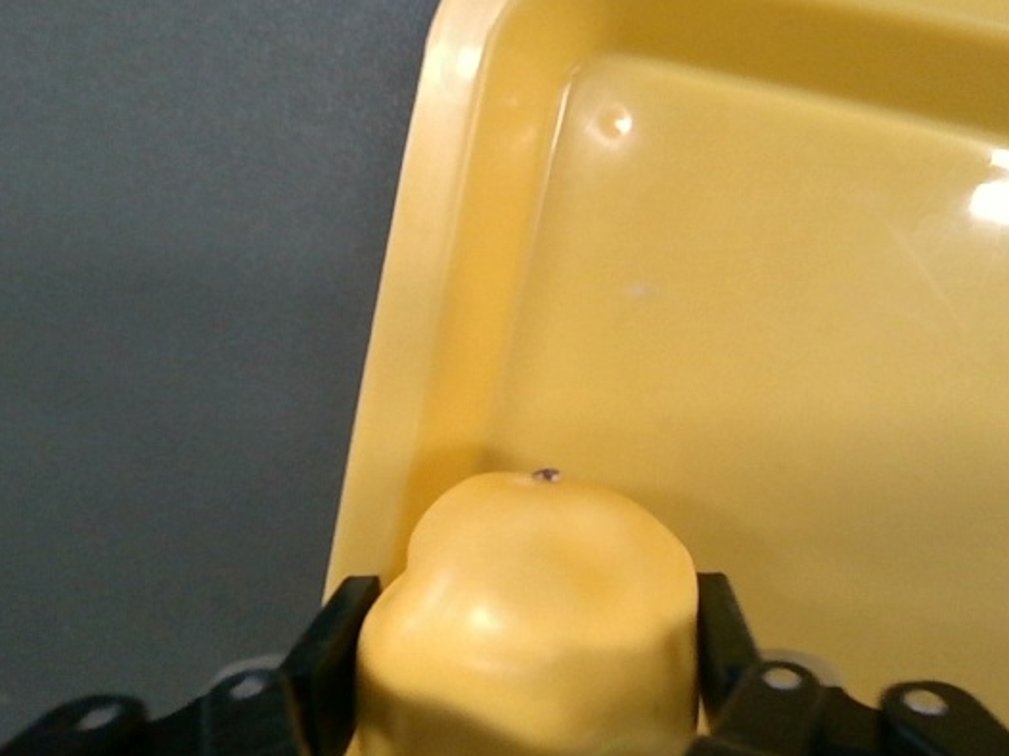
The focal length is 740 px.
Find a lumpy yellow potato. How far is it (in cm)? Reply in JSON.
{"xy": [531, 571], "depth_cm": 12.8}
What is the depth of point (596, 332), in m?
0.178
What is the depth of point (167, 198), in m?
0.187
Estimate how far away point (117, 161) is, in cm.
18.7
